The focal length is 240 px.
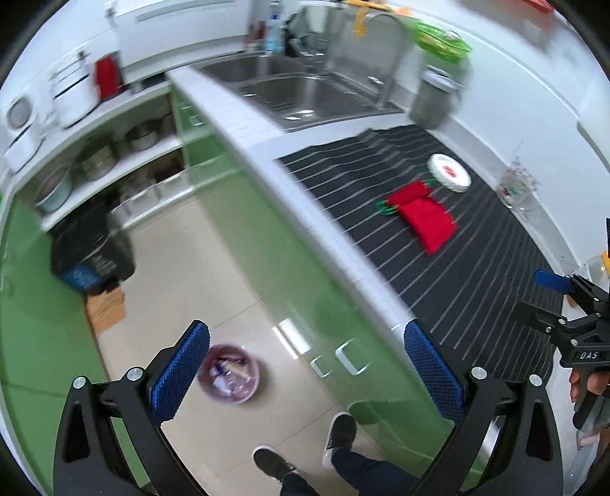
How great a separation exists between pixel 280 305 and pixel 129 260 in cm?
87.9

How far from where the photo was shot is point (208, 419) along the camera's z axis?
76.9 centimetres

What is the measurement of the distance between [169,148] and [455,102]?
3.956ft

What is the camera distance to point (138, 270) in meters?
1.042

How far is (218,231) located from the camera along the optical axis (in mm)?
1203

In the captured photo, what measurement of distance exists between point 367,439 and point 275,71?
168.3cm

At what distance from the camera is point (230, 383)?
785mm

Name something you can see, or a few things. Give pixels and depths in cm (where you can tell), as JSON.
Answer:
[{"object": "steel sink", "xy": [305, 92], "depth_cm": 63.4}, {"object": "grey canister", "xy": [436, 99], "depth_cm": 41.8}, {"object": "small pink bin", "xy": [230, 378], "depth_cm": 79.5}, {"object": "black bag", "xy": [92, 251]}]

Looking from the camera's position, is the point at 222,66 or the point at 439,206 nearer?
the point at 439,206

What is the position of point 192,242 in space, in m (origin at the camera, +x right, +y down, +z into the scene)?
(-0.629, -0.086, 1.170)

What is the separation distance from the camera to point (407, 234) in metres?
0.301

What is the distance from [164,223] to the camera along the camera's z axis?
120.1cm

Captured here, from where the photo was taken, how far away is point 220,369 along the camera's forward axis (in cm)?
80.1

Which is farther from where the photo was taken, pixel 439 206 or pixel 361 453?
pixel 361 453

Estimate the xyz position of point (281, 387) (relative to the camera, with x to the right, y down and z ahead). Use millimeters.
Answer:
(-115, 555, 891)

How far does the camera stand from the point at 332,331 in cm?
44.0

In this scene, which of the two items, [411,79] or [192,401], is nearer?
[411,79]

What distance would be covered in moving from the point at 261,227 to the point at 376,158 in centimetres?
26.3
